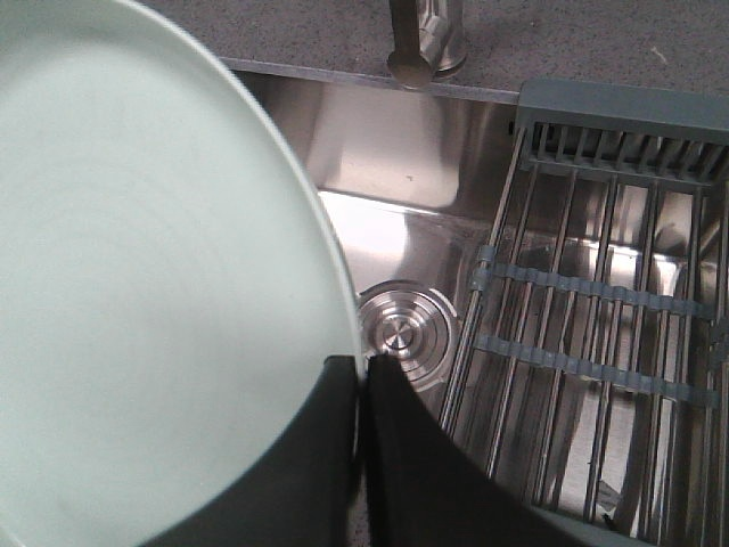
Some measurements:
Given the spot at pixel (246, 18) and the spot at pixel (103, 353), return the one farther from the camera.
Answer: Ranking the spot at pixel (246, 18) and the spot at pixel (103, 353) by depth, the farther comes out as the spot at pixel (246, 18).
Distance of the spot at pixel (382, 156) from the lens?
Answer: From where the picture was taken, the spot at pixel (382, 156) is about 62.0cm away.
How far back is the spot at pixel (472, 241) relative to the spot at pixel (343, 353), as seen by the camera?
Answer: With the spot at pixel (343, 353) set to zero depth, the spot at pixel (472, 241) sits at 50.6cm.
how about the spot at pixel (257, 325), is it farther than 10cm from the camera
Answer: yes
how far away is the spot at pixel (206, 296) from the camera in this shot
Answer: The spot at pixel (206, 296) has a depth from the camera of 16.3cm.
